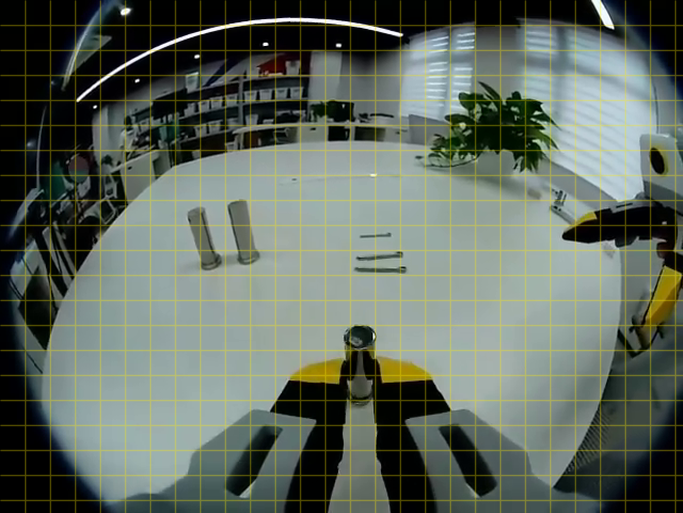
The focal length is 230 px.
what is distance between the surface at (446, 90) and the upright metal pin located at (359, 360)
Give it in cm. ~356.8 cm
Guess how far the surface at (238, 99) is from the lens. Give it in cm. ~343.8 cm
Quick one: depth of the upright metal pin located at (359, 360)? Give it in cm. ~9.7 cm
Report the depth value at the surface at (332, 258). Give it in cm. ~23.8 cm
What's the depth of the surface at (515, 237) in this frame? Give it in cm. ~32.1 cm
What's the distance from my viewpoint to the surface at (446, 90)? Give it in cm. ~233.8 cm
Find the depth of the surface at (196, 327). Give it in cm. ~15.0 cm
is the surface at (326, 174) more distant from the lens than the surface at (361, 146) no
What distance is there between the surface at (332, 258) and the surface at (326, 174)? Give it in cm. ~31.5 cm
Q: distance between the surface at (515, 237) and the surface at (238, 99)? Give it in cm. ~538.9 cm
